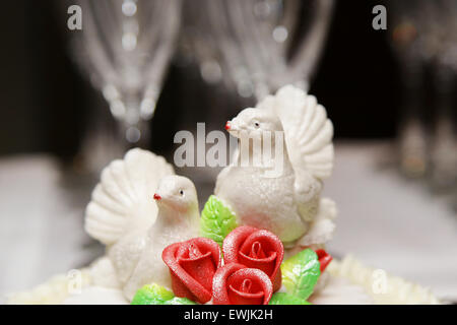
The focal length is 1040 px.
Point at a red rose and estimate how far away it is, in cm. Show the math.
Location: (255, 251)
Edges: (227, 235), (280, 269)
Size in the image = sqrt((280 - 227)**2 + (269 - 235)**2) = 63 px
Real size ~ 2.4 cm
Distance = focal length * real size / size in the image = 1040 * 2.4 / 63 = 39.6 cm
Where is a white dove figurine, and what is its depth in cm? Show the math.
Location: (298, 175)
Edges: (283, 87), (287, 246)
Size in the image = sqrt((287 - 283)**2 + (246 - 87)**2) = 159 px
Real size ~ 6.3 cm
Distance = focal length * real size / size in the image = 1040 * 6.3 / 159 = 41.2 cm
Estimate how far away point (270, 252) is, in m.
0.39
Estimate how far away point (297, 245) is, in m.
0.42
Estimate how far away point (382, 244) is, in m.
0.57
